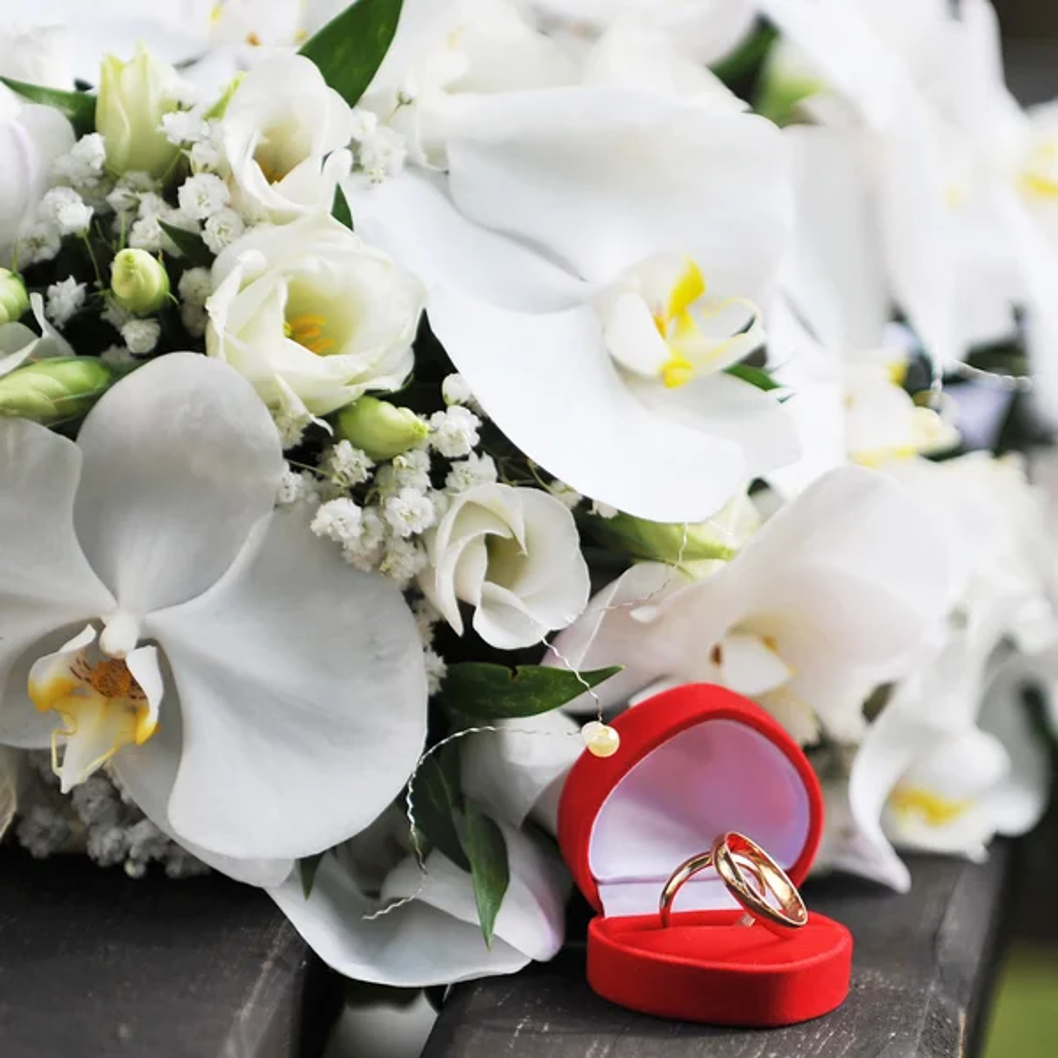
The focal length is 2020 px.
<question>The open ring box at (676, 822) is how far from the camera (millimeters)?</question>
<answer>Roughly 396 mm.</answer>
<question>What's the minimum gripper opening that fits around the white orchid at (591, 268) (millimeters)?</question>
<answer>My estimate is 91 mm.</answer>
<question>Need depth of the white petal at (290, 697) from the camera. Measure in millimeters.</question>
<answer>Maybe 364 mm.</answer>
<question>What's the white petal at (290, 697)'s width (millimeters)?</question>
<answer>Somewhere near 61 mm.</answer>
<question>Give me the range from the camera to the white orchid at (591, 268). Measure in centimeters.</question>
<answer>Its depth is about 40.0 cm.</answer>
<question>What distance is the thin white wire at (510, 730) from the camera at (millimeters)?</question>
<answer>The depth is 385 mm.</answer>
